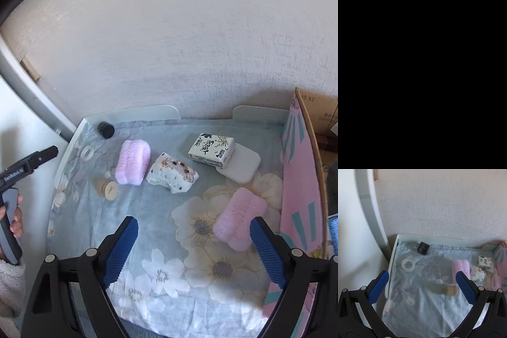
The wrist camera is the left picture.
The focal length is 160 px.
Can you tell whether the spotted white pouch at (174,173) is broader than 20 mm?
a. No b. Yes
b
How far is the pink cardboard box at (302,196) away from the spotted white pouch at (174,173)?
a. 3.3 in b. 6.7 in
b
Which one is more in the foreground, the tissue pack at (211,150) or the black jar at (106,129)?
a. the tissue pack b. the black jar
a
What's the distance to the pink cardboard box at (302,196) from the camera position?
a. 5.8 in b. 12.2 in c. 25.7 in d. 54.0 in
a
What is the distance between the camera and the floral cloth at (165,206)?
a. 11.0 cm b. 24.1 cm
b
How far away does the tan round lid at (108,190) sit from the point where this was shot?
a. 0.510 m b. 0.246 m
b
